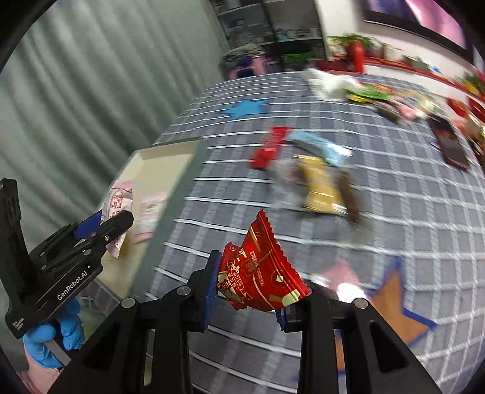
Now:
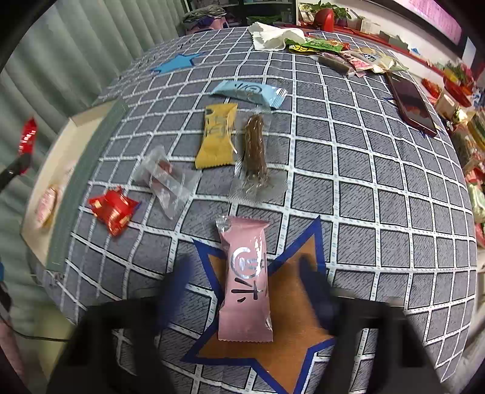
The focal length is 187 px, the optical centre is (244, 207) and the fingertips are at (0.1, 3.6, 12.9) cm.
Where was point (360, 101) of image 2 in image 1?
[411, 150]
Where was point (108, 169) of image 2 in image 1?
[202, 209]
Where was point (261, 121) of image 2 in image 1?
[349, 176]
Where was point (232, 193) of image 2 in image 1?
[339, 238]
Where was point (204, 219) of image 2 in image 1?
[323, 261]
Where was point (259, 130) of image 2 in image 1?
[348, 184]
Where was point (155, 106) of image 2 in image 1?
[244, 152]
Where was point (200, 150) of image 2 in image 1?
[308, 202]
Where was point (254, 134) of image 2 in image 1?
[347, 188]
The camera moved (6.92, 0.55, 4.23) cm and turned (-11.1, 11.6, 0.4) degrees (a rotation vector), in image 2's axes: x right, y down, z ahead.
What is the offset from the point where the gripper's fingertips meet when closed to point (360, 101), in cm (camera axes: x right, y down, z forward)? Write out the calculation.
Same point in image 1: (411, 150)
Lens distortion: too large to triangulate
Depth ≈ 18.4 cm
Right of the camera ≈ 15.4 cm
Down from the camera ≈ -14.0 cm
Offset = (right, down, depth) - fingertips = (15.4, -14.0, 18.4) - (0.1, 3.6, 12.9) = (15.3, -17.6, 5.5) cm
Would the fingertips close on that exact spot? no
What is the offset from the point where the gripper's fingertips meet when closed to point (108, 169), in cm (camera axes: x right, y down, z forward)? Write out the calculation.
Same point in image 1: (202, 209)
Lens distortion: too large to triangulate
Depth ≈ 19.3 cm
Right of the camera ≈ -17.6 cm
Down from the camera ≈ -4.9 cm
Offset = (right, down, depth) - fingertips = (-17.6, -4.9, 19.3) - (0.1, 3.6, 12.9) = (-17.7, -8.5, 6.4) cm
Would the fingertips close on that exact spot? no
